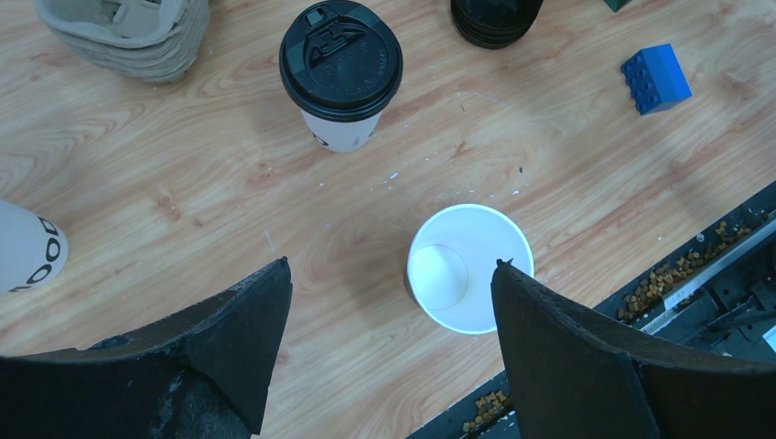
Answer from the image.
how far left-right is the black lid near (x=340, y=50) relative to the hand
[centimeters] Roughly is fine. 4 to the left
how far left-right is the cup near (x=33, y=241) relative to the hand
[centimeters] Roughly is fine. 27 to the left
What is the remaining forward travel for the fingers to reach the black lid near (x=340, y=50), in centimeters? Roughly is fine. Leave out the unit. 19
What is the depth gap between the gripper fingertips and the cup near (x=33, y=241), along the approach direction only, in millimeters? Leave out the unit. 92
